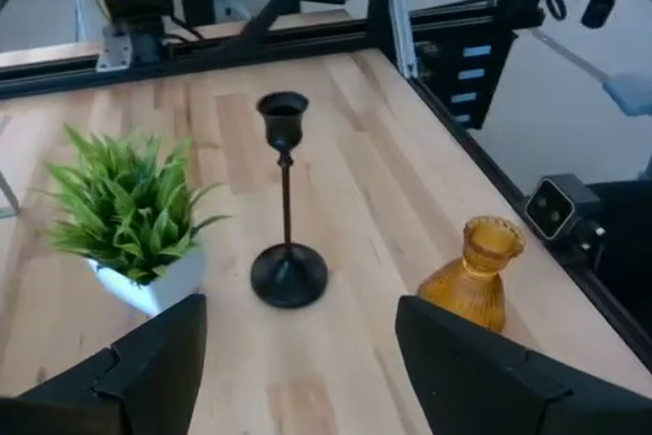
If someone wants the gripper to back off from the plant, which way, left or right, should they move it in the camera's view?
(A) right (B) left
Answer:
(A) right
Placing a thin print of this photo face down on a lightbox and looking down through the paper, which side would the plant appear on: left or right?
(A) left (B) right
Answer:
(B) right
